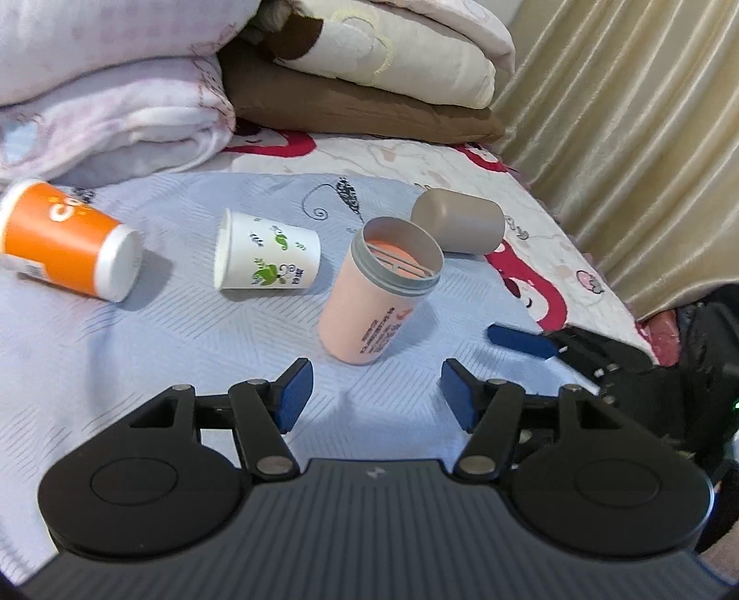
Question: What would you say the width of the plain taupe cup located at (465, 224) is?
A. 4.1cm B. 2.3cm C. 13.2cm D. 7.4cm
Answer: D

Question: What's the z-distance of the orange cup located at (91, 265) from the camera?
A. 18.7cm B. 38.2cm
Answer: A

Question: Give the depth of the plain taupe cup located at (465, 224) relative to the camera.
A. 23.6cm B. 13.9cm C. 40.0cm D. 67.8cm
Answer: C

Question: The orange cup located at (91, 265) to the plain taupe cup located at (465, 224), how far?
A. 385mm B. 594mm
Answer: A

